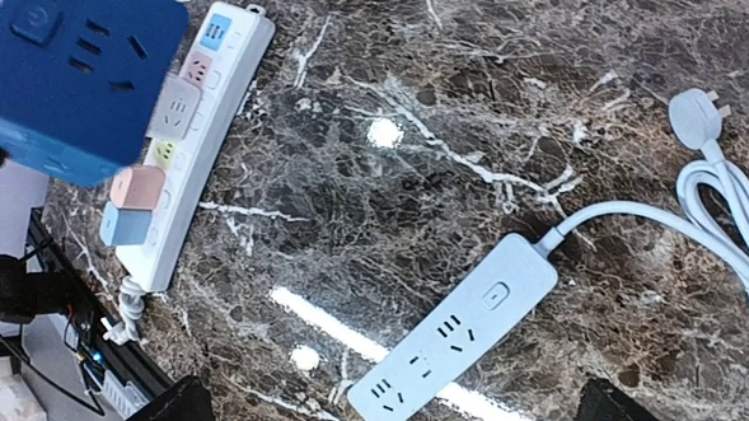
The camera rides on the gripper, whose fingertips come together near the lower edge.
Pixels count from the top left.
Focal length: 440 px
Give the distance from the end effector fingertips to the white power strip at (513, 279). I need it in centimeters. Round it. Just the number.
18

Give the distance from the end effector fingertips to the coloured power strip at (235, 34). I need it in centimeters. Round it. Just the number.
37

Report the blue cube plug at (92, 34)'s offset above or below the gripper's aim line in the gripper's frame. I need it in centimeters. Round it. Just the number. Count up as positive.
8

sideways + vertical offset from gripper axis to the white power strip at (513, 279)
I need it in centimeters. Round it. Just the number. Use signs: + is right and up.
[7, -7]

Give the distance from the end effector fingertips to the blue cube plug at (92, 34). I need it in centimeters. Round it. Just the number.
13

